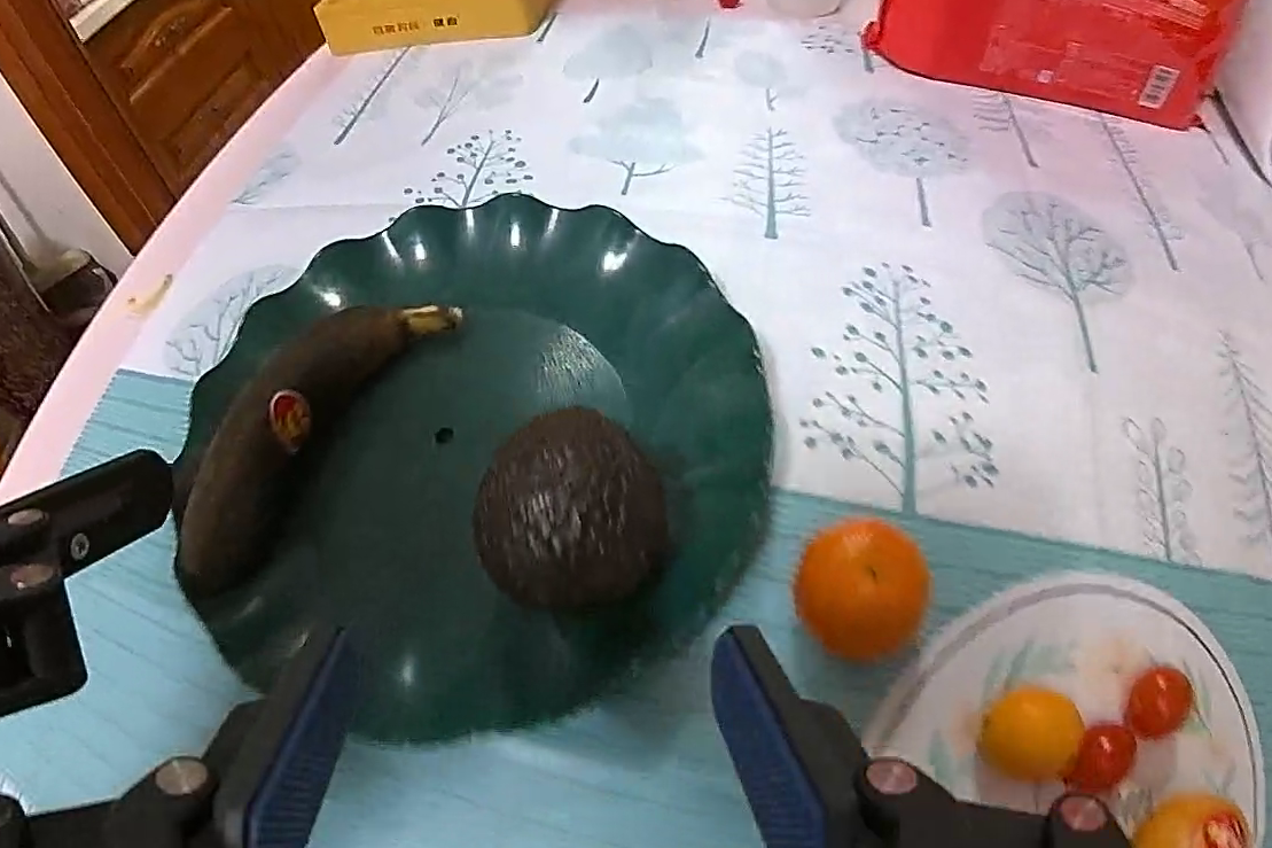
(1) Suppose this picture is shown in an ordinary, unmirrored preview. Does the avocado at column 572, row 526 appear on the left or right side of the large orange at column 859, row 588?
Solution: Left.
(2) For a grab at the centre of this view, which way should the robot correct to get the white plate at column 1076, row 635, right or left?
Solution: Right.
